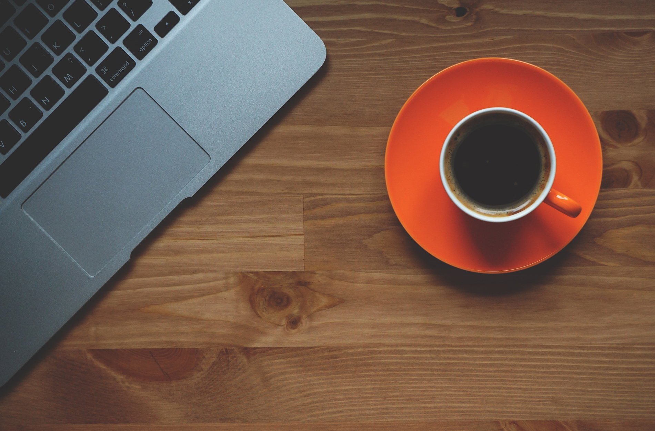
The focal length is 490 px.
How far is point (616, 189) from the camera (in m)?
0.321
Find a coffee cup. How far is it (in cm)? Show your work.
Location: (500, 166)
Edge pixels: (446, 137), (580, 211)
Size in the image = sqrt((580 - 446)**2 + (211 - 137)**2) = 153 px
Real size ~ 9.2 cm
Depth = focal length * real size / size in the image = 490 * 9.2 / 153 = 29.5 cm
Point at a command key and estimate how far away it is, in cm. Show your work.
Location: (115, 67)
Edge pixels: (103, 79), (128, 55)
Size in the image = sqrt((128 - 103)**2 + (79 - 55)**2) = 35 px
Real size ~ 2.0 cm
Depth = focal length * real size / size in the image = 490 * 2.0 / 35 = 28.0 cm
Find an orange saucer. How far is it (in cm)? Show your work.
Location: (425, 152)
Edge pixels: (425, 249), (555, 78)
Size in the image = sqrt((555 - 425)**2 + (249 - 78)**2) = 215 px
Real size ~ 13.2 cm
Depth = focal length * real size / size in the image = 490 * 13.2 / 215 = 30.1 cm
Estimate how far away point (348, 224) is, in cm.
32.7
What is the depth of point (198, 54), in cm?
29.2
